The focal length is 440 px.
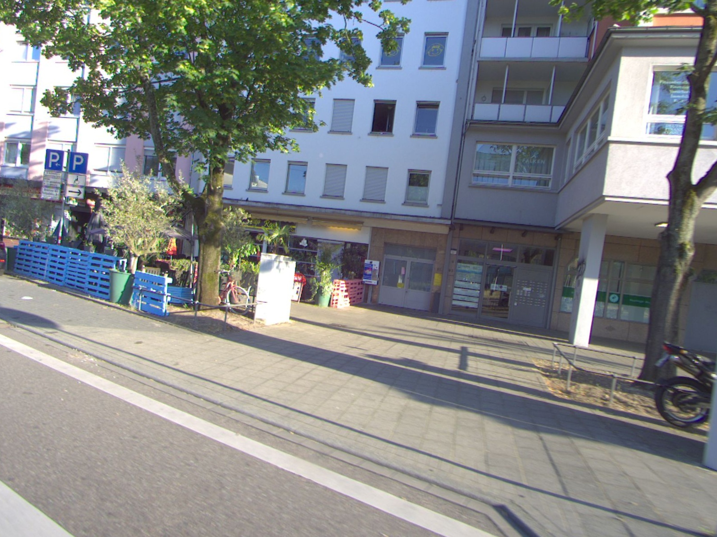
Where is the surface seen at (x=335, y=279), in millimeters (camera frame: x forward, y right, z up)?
(20852, -1097, -511)

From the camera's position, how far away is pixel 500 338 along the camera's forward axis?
13824 millimetres

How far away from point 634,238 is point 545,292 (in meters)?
3.79

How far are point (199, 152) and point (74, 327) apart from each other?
4.42m

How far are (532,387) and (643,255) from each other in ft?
44.4

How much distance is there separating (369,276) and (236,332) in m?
11.4

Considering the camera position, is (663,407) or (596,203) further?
(596,203)

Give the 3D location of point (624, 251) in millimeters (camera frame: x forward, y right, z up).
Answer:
(17691, 10486, 651)

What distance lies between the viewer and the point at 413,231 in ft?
64.7

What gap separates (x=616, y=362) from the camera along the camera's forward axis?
1165 cm

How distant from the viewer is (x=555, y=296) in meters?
18.2

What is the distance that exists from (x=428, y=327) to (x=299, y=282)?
5356 mm

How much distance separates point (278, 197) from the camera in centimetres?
2140

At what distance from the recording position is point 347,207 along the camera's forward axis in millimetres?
20548

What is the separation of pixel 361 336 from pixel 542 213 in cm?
1139

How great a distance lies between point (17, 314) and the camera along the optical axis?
8001 mm

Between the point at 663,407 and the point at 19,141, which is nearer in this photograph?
the point at 663,407

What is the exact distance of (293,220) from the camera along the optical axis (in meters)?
20.7

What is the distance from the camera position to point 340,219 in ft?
66.9

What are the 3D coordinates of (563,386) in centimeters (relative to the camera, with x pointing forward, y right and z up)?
(777, 359, -199)

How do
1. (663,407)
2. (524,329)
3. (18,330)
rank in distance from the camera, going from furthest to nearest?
(524,329), (18,330), (663,407)

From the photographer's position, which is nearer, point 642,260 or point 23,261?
point 23,261

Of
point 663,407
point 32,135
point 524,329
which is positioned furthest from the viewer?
point 32,135
